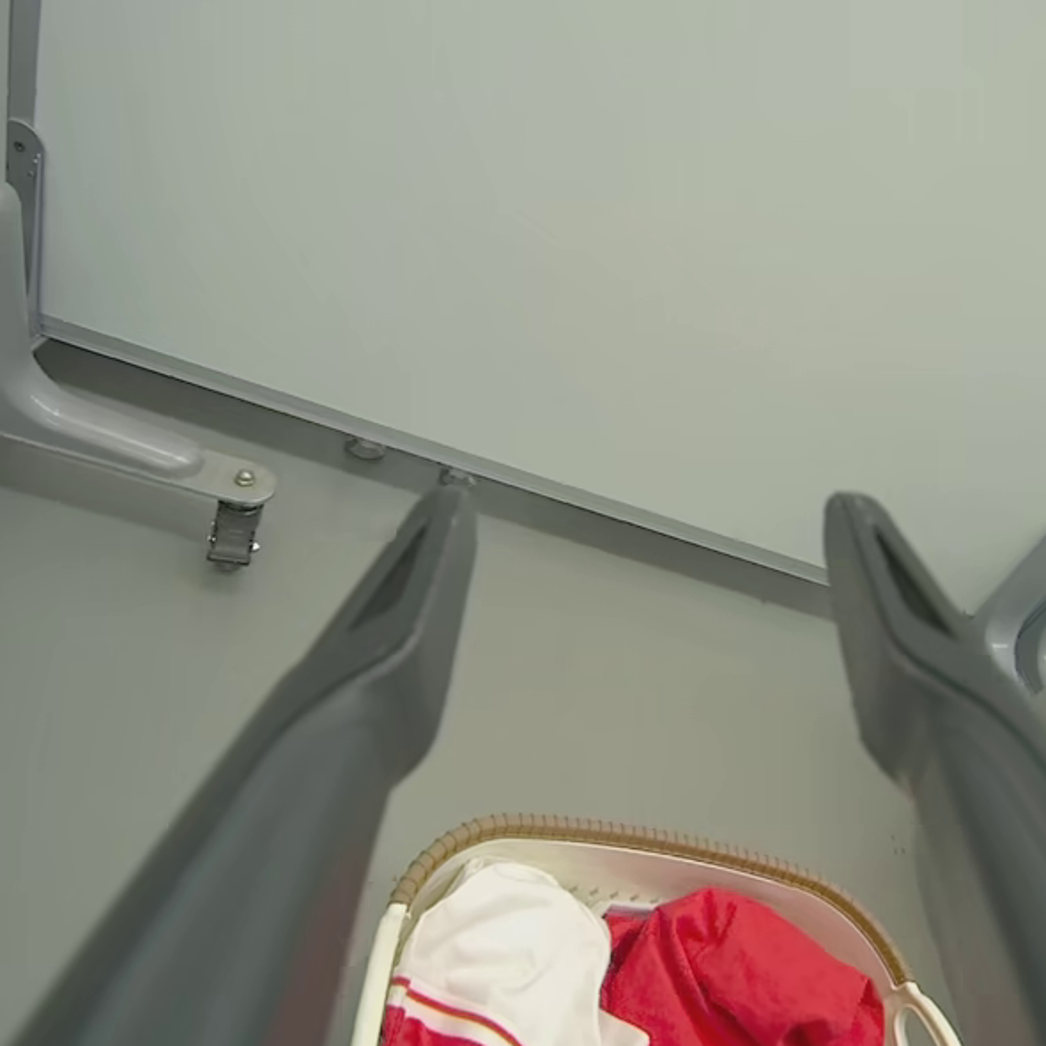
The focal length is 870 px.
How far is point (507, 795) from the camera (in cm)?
62.9
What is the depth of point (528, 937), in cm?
43.4
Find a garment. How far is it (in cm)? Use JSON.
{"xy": [753, 1009], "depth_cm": 43.1}
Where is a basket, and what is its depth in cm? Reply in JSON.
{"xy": [618, 864], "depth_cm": 48.1}
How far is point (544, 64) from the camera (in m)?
0.59
